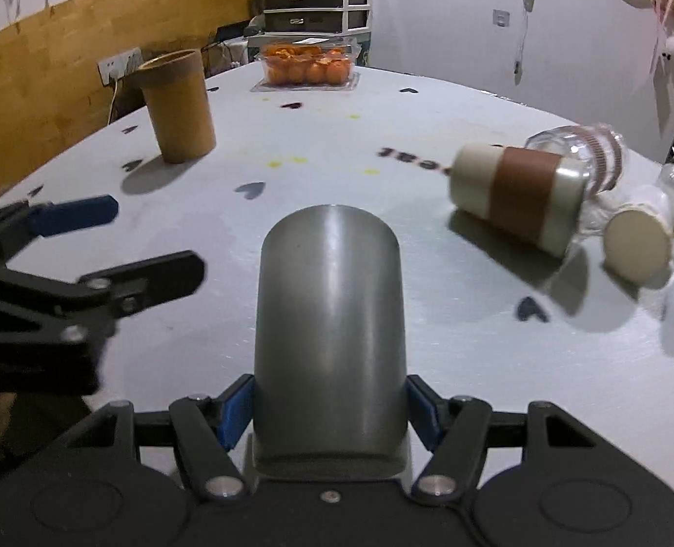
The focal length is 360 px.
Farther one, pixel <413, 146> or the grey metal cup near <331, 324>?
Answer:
Pixel <413, 146>, by depth.
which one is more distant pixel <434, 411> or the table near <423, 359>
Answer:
That's the table near <423, 359>.
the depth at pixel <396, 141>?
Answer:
About 15.3 inches from the camera.
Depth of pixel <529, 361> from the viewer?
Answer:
I'd estimate 7.4 inches.
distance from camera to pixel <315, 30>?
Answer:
Looks like 40.1 inches.
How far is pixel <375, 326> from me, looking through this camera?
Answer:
4.5 inches, roughly.
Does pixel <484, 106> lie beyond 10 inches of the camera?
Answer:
yep
